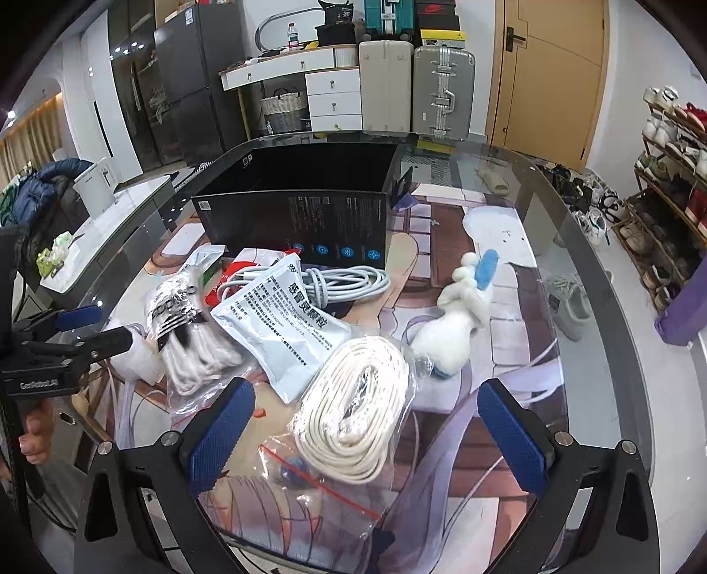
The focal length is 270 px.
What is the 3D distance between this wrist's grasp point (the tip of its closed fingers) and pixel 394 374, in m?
0.02

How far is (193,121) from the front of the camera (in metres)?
1.40

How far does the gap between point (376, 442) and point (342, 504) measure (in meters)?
0.04

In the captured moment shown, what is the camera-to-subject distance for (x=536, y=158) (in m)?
1.58

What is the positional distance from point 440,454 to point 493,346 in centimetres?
8.4

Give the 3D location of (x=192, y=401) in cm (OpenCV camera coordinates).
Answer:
(-12.1, 6.6, 15.2)

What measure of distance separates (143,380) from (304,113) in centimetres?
188.2

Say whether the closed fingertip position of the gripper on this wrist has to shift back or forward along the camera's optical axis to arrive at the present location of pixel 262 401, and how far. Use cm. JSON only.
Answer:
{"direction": "forward", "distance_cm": 2.6}

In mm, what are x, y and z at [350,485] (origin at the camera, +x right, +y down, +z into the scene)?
(-9, 97, 123)

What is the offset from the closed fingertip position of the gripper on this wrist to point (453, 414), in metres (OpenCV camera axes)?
(0.051, 0.029, 0.018)

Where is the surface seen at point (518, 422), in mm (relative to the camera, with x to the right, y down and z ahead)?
(49, 38, 72)

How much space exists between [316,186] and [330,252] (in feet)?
0.34

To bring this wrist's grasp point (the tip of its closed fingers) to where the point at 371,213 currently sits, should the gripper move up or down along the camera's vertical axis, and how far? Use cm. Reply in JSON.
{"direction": "up", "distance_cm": 9.9}

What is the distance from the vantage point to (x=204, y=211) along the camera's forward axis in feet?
0.65

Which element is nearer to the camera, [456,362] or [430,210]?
[456,362]

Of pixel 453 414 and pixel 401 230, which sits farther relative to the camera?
pixel 401 230

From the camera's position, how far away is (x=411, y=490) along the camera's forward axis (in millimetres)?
121

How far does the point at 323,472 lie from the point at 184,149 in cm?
254.7

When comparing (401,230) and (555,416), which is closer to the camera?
(555,416)

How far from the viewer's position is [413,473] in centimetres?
12.7

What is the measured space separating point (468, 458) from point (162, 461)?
14.7 centimetres

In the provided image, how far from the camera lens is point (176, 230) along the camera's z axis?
290 millimetres

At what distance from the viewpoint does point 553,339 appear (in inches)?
6.89

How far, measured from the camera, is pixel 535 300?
0.20 meters

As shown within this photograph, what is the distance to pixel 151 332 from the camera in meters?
0.15

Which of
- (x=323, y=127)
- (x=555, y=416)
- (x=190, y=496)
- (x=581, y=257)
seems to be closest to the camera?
(x=190, y=496)

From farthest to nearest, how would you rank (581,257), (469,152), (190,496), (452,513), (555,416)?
1. (469,152)
2. (581,257)
3. (555,416)
4. (452,513)
5. (190,496)
